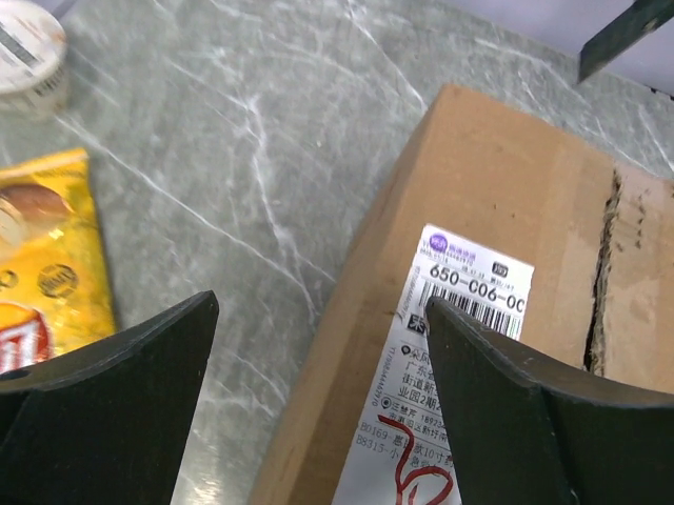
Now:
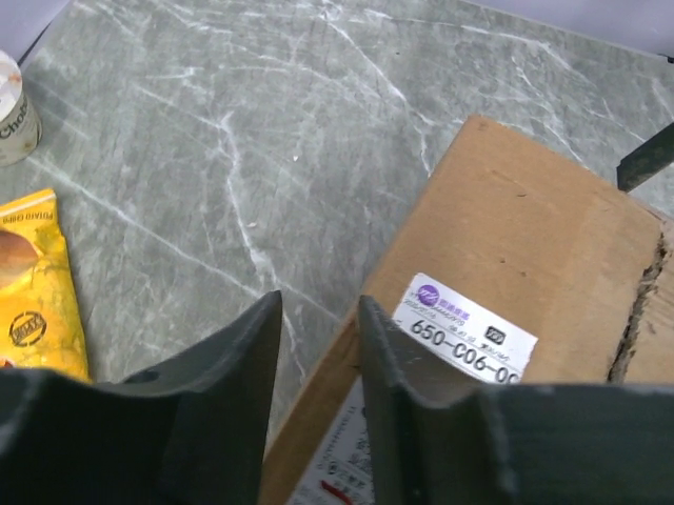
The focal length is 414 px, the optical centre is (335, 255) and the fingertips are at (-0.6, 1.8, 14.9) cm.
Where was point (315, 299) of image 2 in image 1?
[334, 276]
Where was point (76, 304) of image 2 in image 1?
[104, 263]
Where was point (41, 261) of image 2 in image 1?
[72, 218]
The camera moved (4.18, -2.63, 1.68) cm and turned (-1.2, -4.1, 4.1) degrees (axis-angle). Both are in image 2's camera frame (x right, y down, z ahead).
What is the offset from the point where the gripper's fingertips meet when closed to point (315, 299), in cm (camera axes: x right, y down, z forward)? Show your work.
Match in image 1: (334, 276)
Lens distortion: small
Without the rotation = (334, 276) rotated by (1.2, 4.1, -4.1) degrees = (365, 266)
Parallax in x = 365 - 315 = 50 px
Pixels from centre = 365 - 335 = 30 px
Depth = (focal length · move right - pixels from centre · move ahead) / parallax = (414 · 4.18 - 30 · 1.68) / 50 = (1730.52 - 50.4) / 50 = 1680.12 / 50 = 33.6 cm
Right of the camera = (x - centre x) · depth / focal length = (315 - 335) · 33.6 / 414 = -1.6 cm
Down from the camera = (y - centre y) · depth / focal length = (299 - 255) · 33.6 / 414 = 3.6 cm
From the fingertips = (right, down, depth) - fingertips = (-1.6, 3.6, 33.6) - (-0.6, 1.8, 14.9) = (-1.0, 1.8, 18.7) cm
Between the fingers? no
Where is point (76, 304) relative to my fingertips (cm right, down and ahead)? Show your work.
Match in image 1: (104, 263)
Lens distortion: small
Without the rotation = (104, 263) rotated by (1.2, 4.1, -4.1) degrees = (142, 269)
Parallax in x = 142 - 76 = 66 px
Pixels from centre = 142 - 335 = -193 px
Depth = (focal length · move right - pixels from centre · move ahead) / parallax = (414 · 4.18 - (-193) · 1.68) / 66 = (1730.52 - (-324.24)) / 66 = 2054.76 / 66 = 31.1 cm
Right of the camera ≈ -19.7 cm
Down from the camera ≈ 3.8 cm
From the fingertips = (right, down, depth) - fingertips = (-19.7, 3.8, 31.1) - (-0.6, 1.8, 14.9) = (-19.1, 2.0, 16.2) cm
Between the fingers? no
